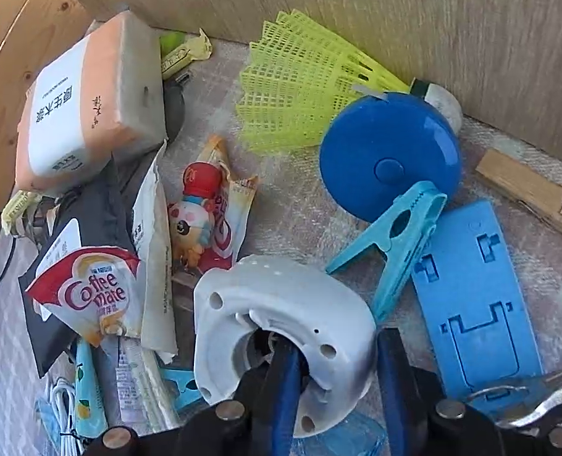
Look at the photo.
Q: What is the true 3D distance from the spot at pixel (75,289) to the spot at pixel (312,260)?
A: The straight-line distance between the spot at pixel (75,289) and the spot at pixel (312,260) is 10.9 cm.
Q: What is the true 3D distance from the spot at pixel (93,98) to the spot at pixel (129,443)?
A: The straight-line distance between the spot at pixel (93,98) and the spot at pixel (129,443) is 17.0 cm.
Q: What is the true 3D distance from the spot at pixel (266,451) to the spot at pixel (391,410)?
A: The straight-line distance between the spot at pixel (266,451) and the spot at pixel (391,410) is 3.3 cm.
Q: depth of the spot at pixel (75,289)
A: The depth of the spot at pixel (75,289) is 15.5 cm.
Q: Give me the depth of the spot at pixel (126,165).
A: The distance from the camera to the spot at pixel (126,165) is 20.7 cm.
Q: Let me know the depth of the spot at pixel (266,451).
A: From where the picture was taken, the spot at pixel (266,451) is about 6.8 cm away.
